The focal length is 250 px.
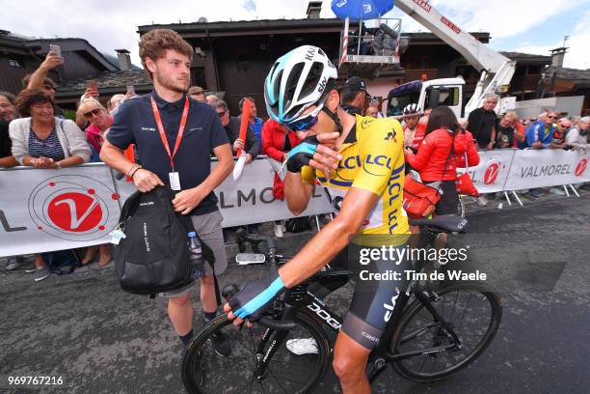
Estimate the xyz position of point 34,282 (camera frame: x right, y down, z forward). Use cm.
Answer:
(-379, 124, 368)

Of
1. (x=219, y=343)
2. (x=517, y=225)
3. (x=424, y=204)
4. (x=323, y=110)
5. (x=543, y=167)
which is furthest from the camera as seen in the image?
(x=543, y=167)

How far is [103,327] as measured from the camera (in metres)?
2.83

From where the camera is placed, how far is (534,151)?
6.46 metres

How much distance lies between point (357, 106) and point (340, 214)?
11.8 ft

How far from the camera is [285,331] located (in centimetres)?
166

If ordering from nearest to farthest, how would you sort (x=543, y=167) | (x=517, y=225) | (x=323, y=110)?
(x=323, y=110), (x=517, y=225), (x=543, y=167)

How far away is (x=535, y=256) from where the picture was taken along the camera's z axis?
4.05 m

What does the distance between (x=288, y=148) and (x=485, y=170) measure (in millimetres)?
4967

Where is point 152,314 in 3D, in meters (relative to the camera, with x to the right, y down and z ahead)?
(-1.68, 1.38, 2.99)

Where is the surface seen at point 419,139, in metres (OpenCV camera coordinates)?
(2.51, -1.15, 5.09)

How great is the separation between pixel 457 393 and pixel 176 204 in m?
2.72

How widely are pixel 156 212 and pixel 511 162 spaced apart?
310 inches

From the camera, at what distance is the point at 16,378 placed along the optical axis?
230 cm

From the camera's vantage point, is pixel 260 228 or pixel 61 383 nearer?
pixel 61 383

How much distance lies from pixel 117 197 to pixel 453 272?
4.53 meters

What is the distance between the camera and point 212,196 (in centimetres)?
221

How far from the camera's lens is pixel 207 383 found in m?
2.19

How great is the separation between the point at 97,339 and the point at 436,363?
134 inches

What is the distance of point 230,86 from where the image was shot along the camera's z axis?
16.4 metres

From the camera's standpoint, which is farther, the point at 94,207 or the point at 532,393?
the point at 94,207

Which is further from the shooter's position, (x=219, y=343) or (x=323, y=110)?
(x=219, y=343)

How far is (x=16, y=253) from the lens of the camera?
3.74m
